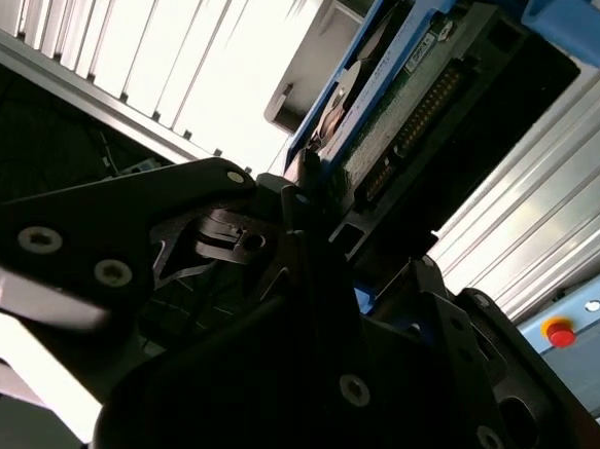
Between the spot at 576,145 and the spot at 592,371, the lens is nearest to the spot at 576,145.
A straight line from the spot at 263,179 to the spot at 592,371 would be 615mm long.
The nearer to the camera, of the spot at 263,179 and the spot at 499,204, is the spot at 263,179.
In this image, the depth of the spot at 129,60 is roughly 435mm.
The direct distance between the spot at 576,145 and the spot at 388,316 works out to 417mm.
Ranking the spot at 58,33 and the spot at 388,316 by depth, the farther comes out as the spot at 58,33.
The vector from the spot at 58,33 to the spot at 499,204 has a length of 521mm.
